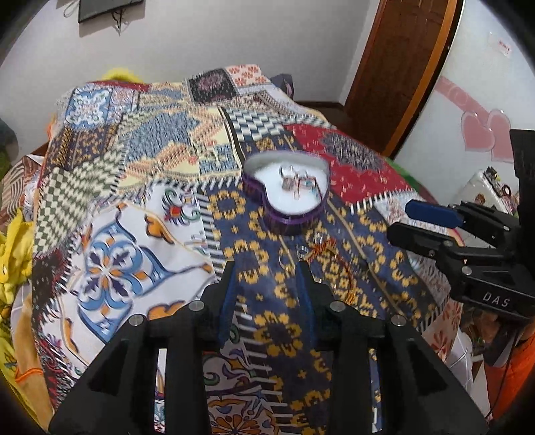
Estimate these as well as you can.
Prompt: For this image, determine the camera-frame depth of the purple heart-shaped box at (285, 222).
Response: Approx. 18.8 cm

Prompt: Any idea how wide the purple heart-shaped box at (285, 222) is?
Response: Approx. 9.1 cm

